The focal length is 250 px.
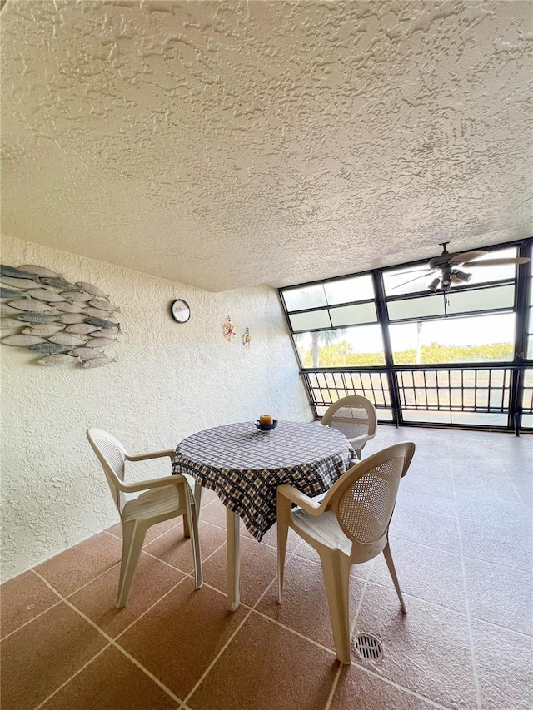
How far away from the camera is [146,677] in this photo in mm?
1056

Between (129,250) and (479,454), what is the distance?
168 inches

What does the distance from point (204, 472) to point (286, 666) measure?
33.9 inches

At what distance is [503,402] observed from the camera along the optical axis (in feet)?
11.8

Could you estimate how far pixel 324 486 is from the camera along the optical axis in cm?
130

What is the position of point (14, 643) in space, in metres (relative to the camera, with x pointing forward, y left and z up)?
(1.23, 1.24, -1.42)

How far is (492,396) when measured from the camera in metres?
3.68

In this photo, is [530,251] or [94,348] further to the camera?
[530,251]

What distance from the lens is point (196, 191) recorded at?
1314 mm

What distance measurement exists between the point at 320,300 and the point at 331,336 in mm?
690

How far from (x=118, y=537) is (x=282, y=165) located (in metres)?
2.74

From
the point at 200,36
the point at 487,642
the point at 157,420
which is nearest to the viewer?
the point at 200,36

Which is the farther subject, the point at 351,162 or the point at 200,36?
the point at 351,162

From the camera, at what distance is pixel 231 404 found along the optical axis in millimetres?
3252

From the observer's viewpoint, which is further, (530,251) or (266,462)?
(530,251)

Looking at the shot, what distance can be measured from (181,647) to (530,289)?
4.61 m

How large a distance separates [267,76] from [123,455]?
2.11 metres

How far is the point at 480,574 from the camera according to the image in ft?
4.78

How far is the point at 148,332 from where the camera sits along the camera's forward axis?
2408 millimetres

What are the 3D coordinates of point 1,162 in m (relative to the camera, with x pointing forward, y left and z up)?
(1.04, 1.11, 0.81)

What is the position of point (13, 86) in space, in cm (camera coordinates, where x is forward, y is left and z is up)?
(78, 79, 84)

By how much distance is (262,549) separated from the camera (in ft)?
5.79

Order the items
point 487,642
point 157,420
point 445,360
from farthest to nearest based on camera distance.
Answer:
point 445,360
point 157,420
point 487,642
